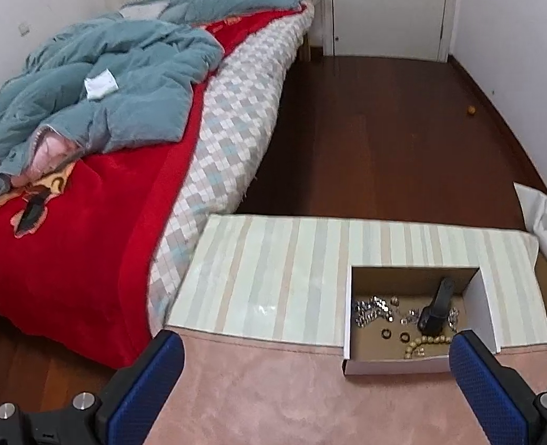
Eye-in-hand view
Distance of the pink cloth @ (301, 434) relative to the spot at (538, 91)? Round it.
about 59 inches
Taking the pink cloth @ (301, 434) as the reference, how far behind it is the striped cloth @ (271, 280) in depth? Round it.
about 6 inches
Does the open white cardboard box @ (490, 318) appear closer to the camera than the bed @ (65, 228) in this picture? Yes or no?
yes
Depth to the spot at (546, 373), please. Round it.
about 11 inches
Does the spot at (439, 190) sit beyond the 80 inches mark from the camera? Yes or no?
no
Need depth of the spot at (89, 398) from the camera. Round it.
about 3 inches
